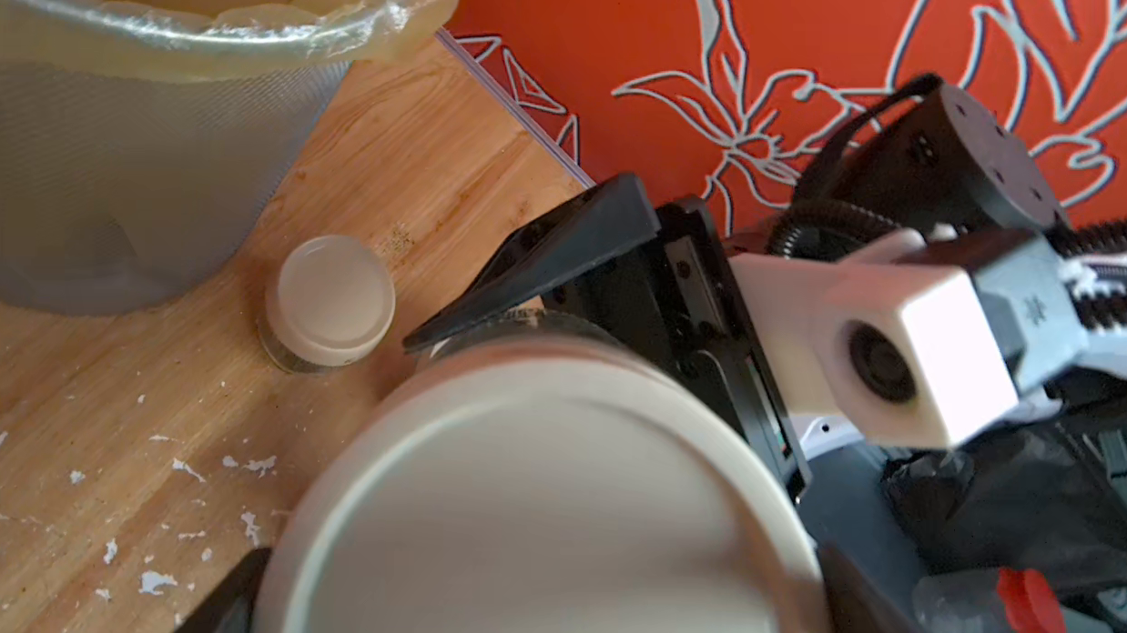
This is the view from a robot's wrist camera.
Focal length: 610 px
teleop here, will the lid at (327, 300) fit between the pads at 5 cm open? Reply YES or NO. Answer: NO
